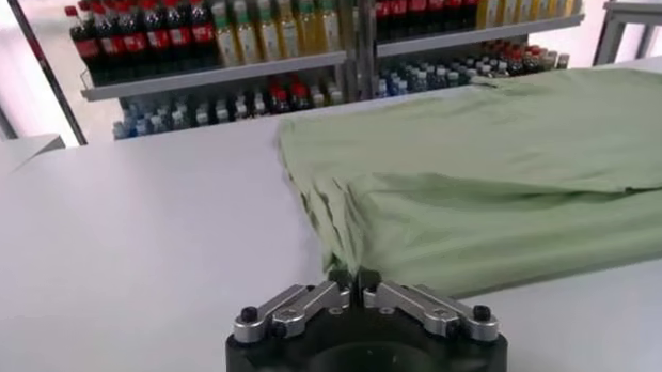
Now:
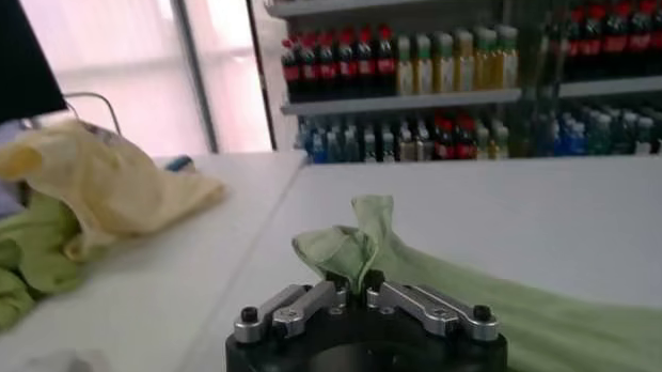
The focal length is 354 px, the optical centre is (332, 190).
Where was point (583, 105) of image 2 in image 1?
[407, 64]
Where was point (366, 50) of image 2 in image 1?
[175, 17]
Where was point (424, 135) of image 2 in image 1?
[260, 107]
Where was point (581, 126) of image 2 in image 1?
[404, 83]
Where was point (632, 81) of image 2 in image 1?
[436, 38]
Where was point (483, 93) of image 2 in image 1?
[309, 57]
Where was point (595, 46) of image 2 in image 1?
[402, 6]
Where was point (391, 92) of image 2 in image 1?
[214, 63]
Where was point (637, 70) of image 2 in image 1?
[439, 28]
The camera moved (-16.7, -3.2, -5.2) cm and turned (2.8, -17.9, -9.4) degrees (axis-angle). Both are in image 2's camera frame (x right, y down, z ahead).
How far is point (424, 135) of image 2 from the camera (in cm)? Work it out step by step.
Same point in image 1: (260, 107)
Lens distortion: small
Without the rotation = (260, 107) rotated by (-2.8, 17.9, 9.4) degrees = (384, 124)
Parallax in x = 384 − 424 = -40 px
Pixels from centre = 384 − 332 = 52 px
Depth = (focal length × move right − pixels from centre × move ahead) / parallax = (354 × (-16.7) − 52 × (-5.2)) / (-40) = (-5911.8 − (-270.4)) / (-40) = -5641.4 / (-40) = 141.0 cm
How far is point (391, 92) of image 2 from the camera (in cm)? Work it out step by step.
Same point in image 1: (214, 63)
Lens distortion: small
Without the rotation = (214, 63) rotated by (-2.8, 17.9, 9.4) degrees = (348, 80)
Parallax in x = 348 − 391 = -43 px
Pixels from centre = 348 − 332 = 16 px
Depth = (focal length × move right − pixels from centre × move ahead) / parallax = (354 × (-16.7) − 16 × (-5.2)) / (-43) = (-5911.8 − (-83.2)) / (-43) = -5828.6 / (-43) = 135.5 cm
